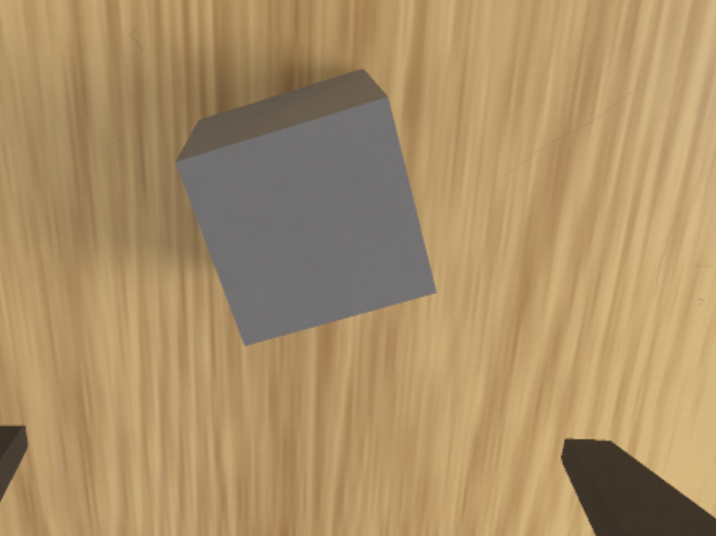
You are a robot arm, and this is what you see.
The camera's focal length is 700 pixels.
Lining the jaws up with point <112, 489> requires a translation of seven centimetres left and twelve centimetres down.
In the photo, point <555, 389> is found to the right of the gripper.
The TCP must translate sideways to align with point <474, 362>, by six centimetres right.
From the viewpoint of this photo, the cube seen at <307, 207> is eighteen centimetres away.
For pointing at the cube seen at <307, 207>, the required shift in the wrist image is up.
